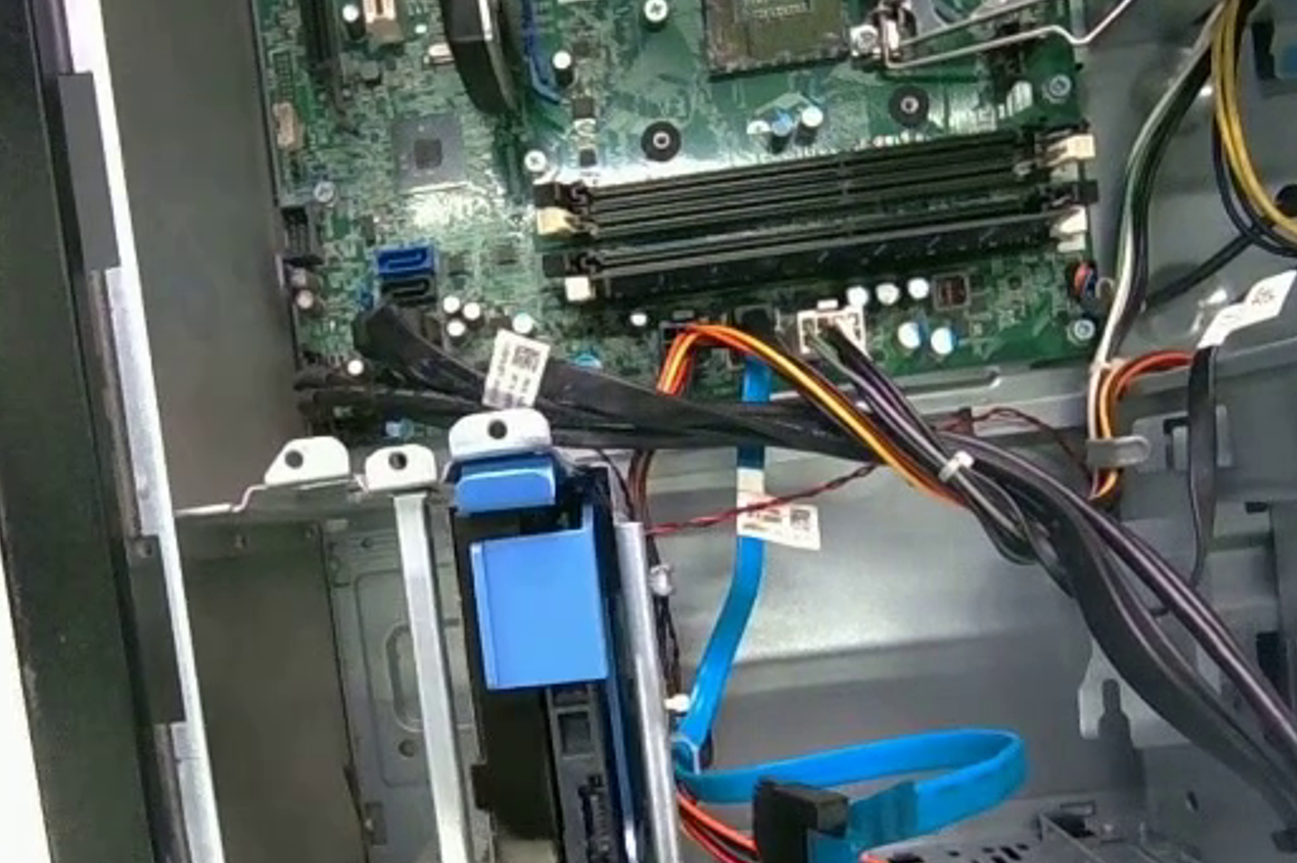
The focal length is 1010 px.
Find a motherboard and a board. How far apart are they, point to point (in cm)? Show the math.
Motherboard: pixel (589, 152), depth ≈ 30.5 cm
Board: pixel (392, 160), depth ≈ 30.9 cm
Difference across the image ≈ 6.1 cm
Depth difference = 30.9 - 30.5 = 0.4 cm
Distance = √(difference across the image² + depth difference²) = √(6.1² + 0.4²) = 6.1 cm
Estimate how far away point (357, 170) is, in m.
0.309
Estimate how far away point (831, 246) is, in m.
0.289
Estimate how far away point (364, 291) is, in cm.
30.9
